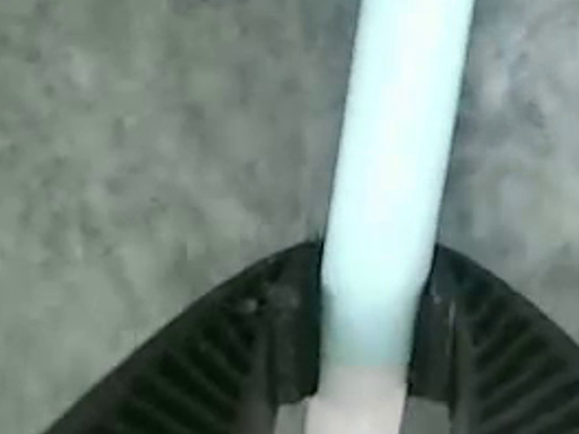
In this picture, how far from the camera is the blue pen seen at [406, 98]?
103 millimetres
what depth is the point at [91, 62] at
117 millimetres
What is the distance between the point at [432, 230] and the blue pen seen at [406, 98], measured point to point?
17 millimetres
what is distance between the point at [214, 109] and the point at [558, 344]
47 millimetres
How far away does the point at [214, 109] sit from the point where this was shot?
117 millimetres
